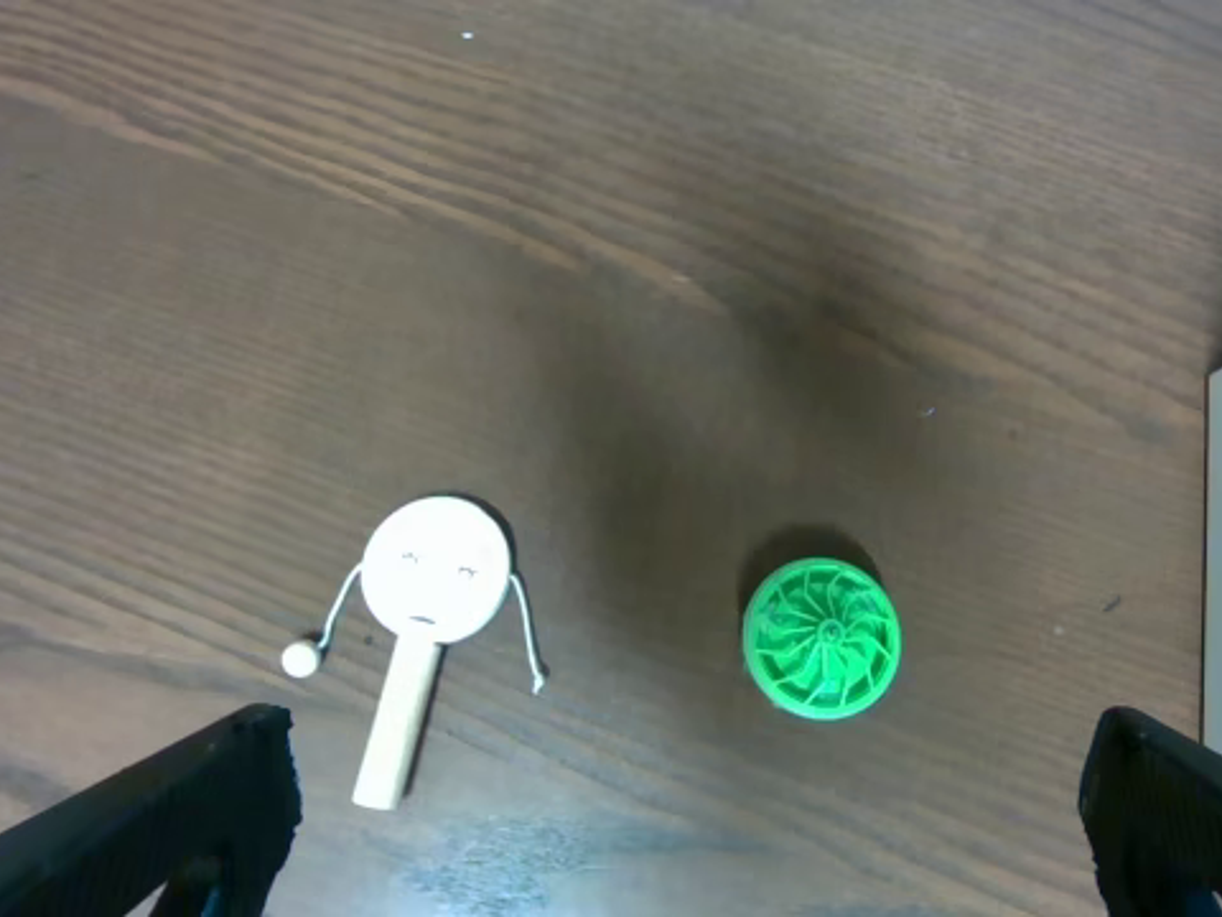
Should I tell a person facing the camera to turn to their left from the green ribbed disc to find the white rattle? no
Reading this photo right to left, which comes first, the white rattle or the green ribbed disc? the green ribbed disc
